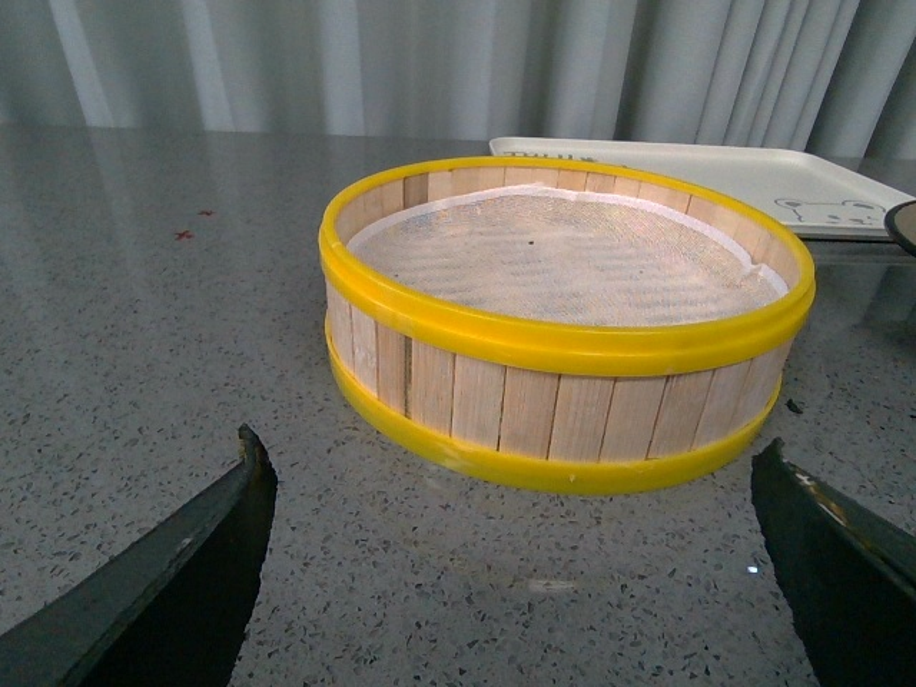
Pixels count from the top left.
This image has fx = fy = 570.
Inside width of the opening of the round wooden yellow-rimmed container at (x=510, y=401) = 211 millimetres
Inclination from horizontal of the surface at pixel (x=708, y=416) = 89°
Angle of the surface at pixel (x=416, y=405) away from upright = 0°
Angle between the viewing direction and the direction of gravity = 59°
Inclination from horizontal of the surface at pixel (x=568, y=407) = 90°
